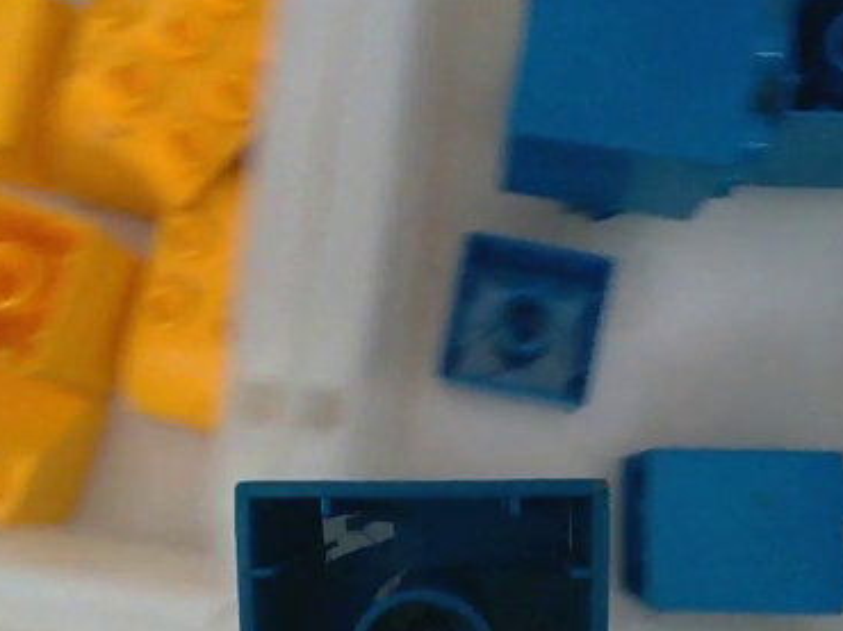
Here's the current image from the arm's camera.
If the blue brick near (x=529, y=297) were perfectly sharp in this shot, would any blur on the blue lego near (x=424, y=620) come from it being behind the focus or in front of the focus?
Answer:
in front of the focus
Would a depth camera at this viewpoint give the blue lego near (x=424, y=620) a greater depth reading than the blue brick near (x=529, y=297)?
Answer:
no
